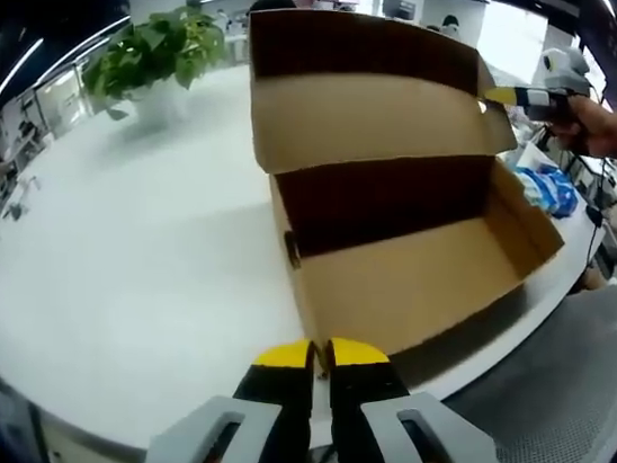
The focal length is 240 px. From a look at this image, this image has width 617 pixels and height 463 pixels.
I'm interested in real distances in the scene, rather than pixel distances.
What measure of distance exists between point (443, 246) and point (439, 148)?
10.7cm

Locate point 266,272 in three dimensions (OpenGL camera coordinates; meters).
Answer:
(-0.044, -0.041, -0.240)

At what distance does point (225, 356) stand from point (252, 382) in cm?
13.6

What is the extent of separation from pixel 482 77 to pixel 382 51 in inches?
6.27

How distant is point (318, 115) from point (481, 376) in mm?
295

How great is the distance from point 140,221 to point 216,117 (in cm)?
31.4

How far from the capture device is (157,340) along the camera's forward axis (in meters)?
0.186

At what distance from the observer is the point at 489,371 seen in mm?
160

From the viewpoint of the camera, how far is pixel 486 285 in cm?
20.6

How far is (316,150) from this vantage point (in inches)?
7.25

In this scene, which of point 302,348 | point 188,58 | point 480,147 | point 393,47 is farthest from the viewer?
point 188,58

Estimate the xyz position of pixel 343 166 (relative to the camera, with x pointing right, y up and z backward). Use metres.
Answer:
(0.031, 0.059, -0.207)

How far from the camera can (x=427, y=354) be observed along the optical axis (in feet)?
0.598

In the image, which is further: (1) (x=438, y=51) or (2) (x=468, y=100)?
(2) (x=468, y=100)

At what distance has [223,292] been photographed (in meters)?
0.225

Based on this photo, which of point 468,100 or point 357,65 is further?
point 468,100

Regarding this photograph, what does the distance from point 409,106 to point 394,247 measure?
145mm

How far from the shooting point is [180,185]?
1.077 feet

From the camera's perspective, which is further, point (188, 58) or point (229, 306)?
point (188, 58)

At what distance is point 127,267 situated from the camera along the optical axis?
0.777ft

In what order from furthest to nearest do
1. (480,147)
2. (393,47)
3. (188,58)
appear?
(188,58) → (480,147) → (393,47)

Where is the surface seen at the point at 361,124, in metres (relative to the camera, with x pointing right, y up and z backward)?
(0.045, 0.093, -0.187)

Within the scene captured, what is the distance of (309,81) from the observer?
0.185 meters
